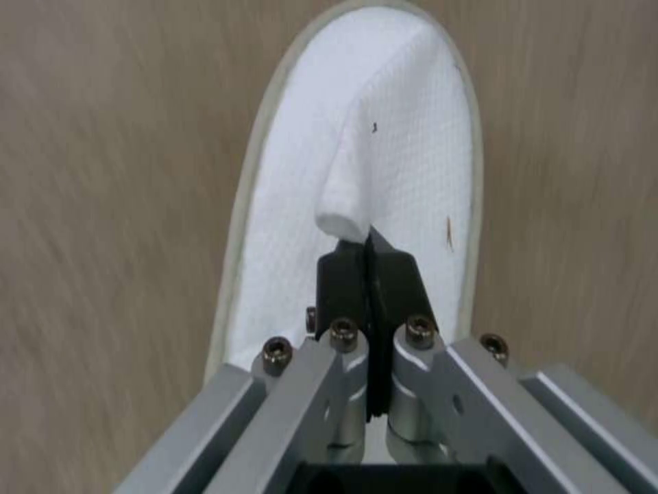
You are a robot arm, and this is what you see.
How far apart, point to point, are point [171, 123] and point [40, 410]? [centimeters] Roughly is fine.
19 cm.
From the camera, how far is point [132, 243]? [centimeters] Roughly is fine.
26 cm.
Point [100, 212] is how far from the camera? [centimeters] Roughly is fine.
27 cm.
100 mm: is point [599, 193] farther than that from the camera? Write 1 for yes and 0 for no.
1
